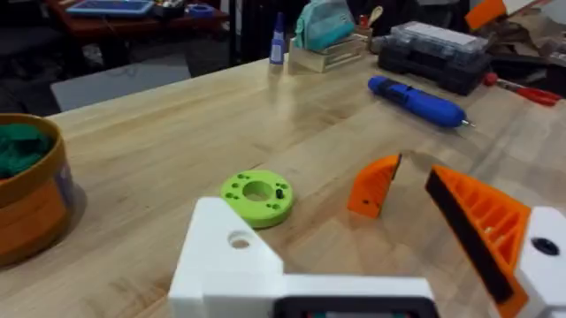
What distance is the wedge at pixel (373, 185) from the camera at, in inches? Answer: 15.0 in.
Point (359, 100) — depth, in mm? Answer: 670 mm.
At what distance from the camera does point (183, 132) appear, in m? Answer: 0.521 m.
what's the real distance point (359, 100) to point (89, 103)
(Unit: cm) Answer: 115.4 cm.
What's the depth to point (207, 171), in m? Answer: 0.448 m.
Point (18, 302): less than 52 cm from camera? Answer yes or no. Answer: Yes.
